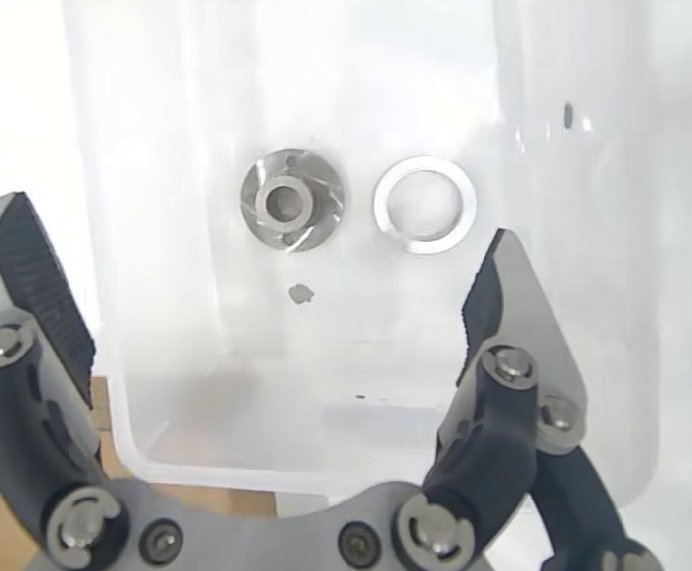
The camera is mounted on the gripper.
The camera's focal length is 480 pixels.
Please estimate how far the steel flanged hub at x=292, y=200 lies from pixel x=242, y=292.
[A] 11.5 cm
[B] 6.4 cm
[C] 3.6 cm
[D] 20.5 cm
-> B
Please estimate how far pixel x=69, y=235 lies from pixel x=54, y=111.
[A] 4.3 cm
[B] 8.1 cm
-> B
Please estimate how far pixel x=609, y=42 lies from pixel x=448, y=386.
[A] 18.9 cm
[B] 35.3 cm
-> A
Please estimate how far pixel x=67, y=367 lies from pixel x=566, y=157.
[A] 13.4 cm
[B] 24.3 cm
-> B
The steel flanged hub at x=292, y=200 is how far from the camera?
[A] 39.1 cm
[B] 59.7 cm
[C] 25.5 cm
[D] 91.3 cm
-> C
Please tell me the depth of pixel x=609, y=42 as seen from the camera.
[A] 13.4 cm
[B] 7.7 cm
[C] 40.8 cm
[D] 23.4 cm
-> D
